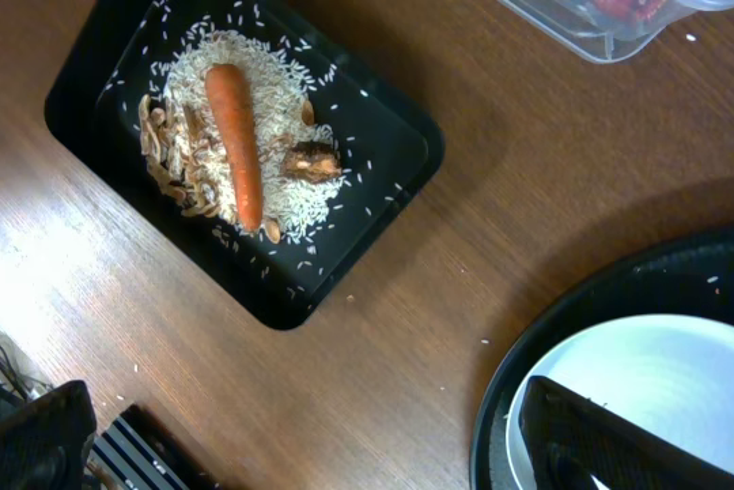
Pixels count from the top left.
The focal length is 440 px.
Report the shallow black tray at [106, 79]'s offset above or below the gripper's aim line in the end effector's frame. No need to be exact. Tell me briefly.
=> Move the gripper 4 cm up.
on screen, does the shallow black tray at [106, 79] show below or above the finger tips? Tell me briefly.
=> In the 2D image, the shallow black tray at [106, 79] is above the finger tips.
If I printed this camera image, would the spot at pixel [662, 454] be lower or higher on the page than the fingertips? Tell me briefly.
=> In the camera image, the spot at pixel [662, 454] appears lower than the fingertips.
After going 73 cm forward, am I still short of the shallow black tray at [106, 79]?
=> nope
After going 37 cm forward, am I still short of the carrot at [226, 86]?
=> nope
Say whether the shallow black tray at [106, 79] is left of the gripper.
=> yep
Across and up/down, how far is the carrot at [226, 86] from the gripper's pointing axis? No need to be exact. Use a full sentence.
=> The gripper should go 6 cm to the left and 4 cm up.
